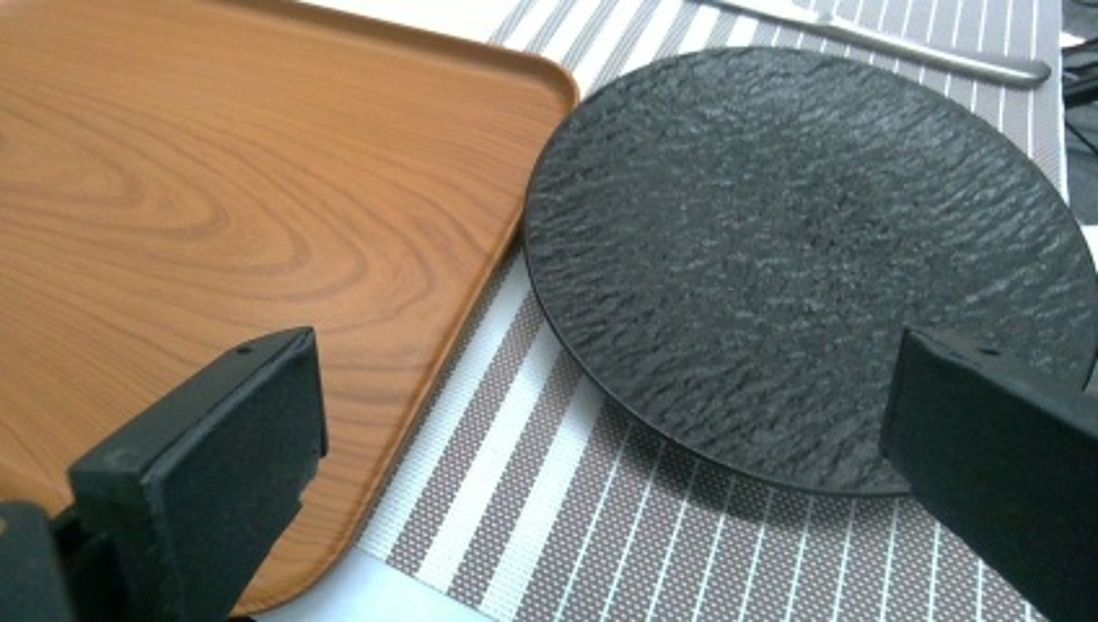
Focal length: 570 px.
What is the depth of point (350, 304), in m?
0.227
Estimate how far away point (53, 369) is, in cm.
21.6
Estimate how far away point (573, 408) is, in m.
0.206
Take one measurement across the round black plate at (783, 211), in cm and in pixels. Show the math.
Real span ≈ 20.6 cm
Opposite edges: (536, 168), (1086, 375)
Span in pixels = sqrt((1086 - 536)^2 + (375 - 168)^2) = 588 px
